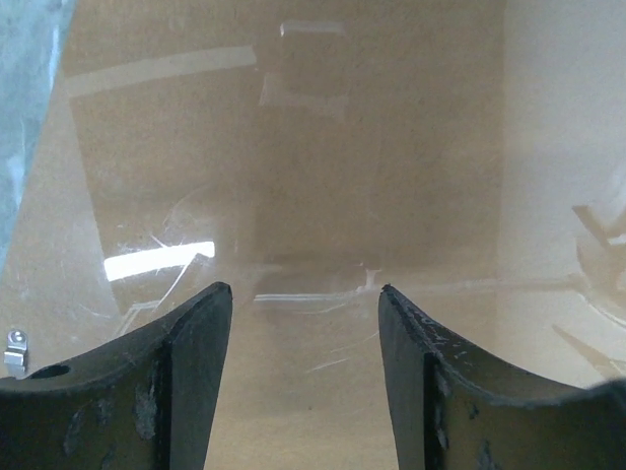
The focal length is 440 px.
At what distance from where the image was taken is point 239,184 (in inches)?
6.95

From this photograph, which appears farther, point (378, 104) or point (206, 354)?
point (378, 104)

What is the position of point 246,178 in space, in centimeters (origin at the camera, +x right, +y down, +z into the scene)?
(-2.7, -2.3, 17.6)

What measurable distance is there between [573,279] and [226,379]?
17.1 centimetres

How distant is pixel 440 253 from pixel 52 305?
17.0 centimetres

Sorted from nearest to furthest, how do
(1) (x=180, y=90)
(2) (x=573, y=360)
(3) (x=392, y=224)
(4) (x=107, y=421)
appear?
(4) (x=107, y=421) < (1) (x=180, y=90) < (3) (x=392, y=224) < (2) (x=573, y=360)

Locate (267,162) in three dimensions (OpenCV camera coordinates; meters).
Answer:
(-0.018, -0.029, 0.175)

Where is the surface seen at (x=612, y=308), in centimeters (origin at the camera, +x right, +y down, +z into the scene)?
(14.7, 3.6, 21.0)

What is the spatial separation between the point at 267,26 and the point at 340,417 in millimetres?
180

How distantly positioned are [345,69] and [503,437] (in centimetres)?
14.5

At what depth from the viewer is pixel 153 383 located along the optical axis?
80 mm

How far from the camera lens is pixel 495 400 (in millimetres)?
51

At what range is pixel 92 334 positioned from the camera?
194mm

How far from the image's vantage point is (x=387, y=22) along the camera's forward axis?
16.1cm

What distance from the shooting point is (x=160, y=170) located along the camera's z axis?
0.566 ft

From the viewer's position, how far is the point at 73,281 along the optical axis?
185mm

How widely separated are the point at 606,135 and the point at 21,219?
0.797 feet

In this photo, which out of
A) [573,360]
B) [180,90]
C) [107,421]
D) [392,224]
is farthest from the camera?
[573,360]

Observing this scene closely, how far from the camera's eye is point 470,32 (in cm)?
16.5

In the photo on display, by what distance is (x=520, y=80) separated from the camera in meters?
0.172

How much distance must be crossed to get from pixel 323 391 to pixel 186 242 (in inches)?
3.85

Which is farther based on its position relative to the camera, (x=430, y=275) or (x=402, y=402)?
(x=430, y=275)

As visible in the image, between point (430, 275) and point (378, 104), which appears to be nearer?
point (378, 104)
